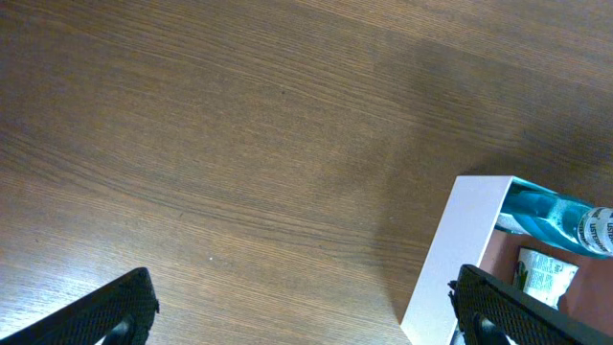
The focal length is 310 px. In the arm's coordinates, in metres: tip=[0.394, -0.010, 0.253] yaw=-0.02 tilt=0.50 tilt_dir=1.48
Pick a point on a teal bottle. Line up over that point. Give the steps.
Teal bottle: pixel (546, 215)
Going straight down, the gripper lands at: (296, 212)
Error right in the picture ~ 0.189 m
Error up in the picture ~ 0.010 m
Picture right, in the arm's axes = (cos(yaw), sin(yaw)) = (cos(-0.02), sin(-0.02)) = (1.000, -0.020)
Picture up, in the arm's axes = (-sin(yaw), cos(yaw)) = (0.020, 1.000)
Move = error right * picture right + error up * picture up = 0.189 * (1.000, -0.020) + 0.010 * (0.020, 1.000) = (0.189, 0.006) m
Goal = tip + move = (0.394, -0.010) + (0.189, 0.006) = (0.583, -0.004) m
Distance to move = sqrt(0.189**2 + 0.006**2) = 0.189 m
Lined up already (within 0.02 m)? 0.189 >= 0.02, so no
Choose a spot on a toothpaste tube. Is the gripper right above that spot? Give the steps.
Toothpaste tube: pixel (543, 276)
Going straight down, the gripper lands at: (296, 212)
Error right in the picture ~ 0.268 m
Error up in the picture ~ -0.065 m
Picture right, in the arm's axes = (cos(yaw), sin(yaw)) = (cos(-0.02), sin(-0.02)) = (1.000, -0.020)
Picture up, in the arm's axes = (-sin(yaw), cos(yaw)) = (0.020, 1.000)
Move = error right * picture right + error up * picture up = 0.268 * (1.000, -0.020) + (-0.065) * (0.020, 1.000) = (0.267, -0.070) m
Goal = tip + move = (0.394, -0.010) + (0.267, -0.070) = (0.661, -0.080) m
Distance to move = sqrt(0.267**2 + (-0.070)**2) = 0.276 m
Lined up (within 0.02 m)? 0.276 >= 0.02, so no
